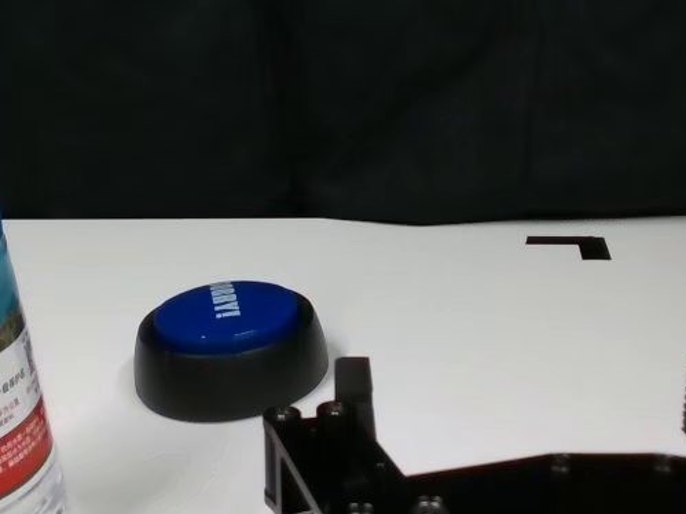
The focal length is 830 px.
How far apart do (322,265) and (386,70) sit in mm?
136

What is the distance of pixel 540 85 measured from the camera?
0.518 metres

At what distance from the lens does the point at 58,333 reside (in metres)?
0.442

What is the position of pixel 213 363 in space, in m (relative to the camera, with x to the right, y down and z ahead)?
(-0.053, 0.043, 0.338)

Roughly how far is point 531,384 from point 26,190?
436 mm

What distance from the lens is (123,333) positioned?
437 mm

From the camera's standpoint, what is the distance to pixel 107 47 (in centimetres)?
57.0

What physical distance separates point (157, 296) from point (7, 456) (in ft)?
0.792

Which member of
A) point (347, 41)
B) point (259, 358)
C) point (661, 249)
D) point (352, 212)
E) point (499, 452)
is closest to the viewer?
point (499, 452)

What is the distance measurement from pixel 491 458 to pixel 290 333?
0.100m

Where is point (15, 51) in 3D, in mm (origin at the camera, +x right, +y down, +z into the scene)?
(-227, -142, 577)

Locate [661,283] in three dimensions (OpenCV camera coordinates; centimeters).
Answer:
(17.0, 1.4, 45.0)

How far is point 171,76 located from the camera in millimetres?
578

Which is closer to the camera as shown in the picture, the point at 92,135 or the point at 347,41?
the point at 347,41

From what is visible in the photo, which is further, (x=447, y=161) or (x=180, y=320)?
(x=447, y=161)

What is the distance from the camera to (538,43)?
510 mm

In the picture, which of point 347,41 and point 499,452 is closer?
point 499,452

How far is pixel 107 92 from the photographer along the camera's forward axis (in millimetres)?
586

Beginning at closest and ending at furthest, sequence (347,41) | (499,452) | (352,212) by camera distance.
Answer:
(499,452) < (347,41) < (352,212)

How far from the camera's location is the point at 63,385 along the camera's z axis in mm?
385

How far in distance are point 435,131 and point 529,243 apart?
3.80 inches

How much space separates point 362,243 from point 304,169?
0.091 m

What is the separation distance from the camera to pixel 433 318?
428 mm
